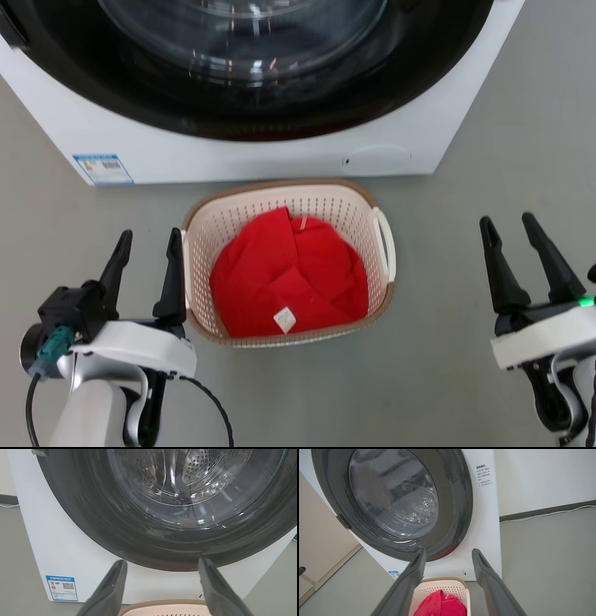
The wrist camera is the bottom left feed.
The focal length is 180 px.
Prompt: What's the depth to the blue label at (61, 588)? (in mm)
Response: 512

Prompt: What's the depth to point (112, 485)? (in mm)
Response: 335

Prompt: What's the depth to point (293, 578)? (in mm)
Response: 772

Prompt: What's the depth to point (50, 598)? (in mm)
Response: 540

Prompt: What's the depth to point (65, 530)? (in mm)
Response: 391

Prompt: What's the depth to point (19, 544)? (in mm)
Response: 754

